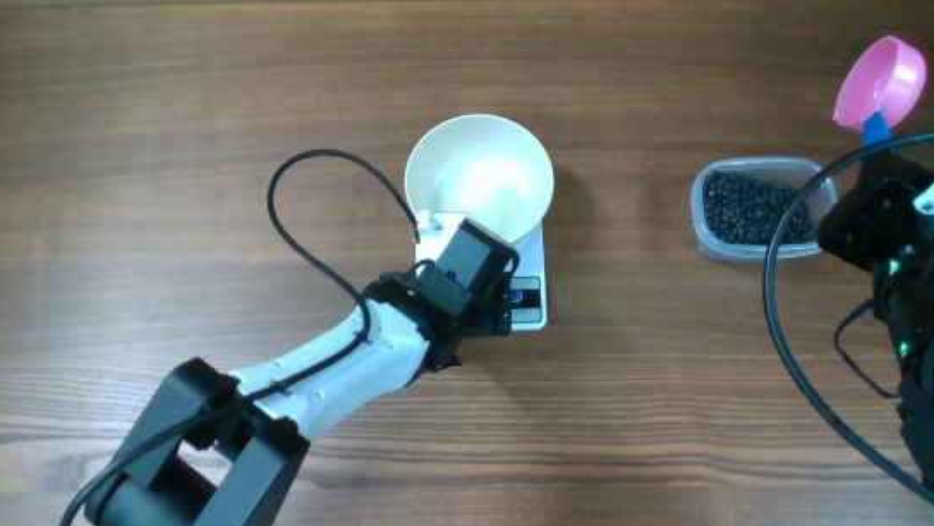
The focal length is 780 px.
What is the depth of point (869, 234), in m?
0.499
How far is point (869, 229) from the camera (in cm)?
50.1
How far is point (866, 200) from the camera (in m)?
0.488
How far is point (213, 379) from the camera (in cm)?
46.2
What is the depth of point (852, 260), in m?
0.520
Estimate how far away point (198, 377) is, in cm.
45.7
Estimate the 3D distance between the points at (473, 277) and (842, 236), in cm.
29.0
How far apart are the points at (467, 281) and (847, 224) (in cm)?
29.9
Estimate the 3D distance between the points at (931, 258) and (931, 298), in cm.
3.4
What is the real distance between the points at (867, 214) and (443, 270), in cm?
33.0
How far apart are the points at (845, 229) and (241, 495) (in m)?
0.407
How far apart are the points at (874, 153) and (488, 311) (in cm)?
38.1
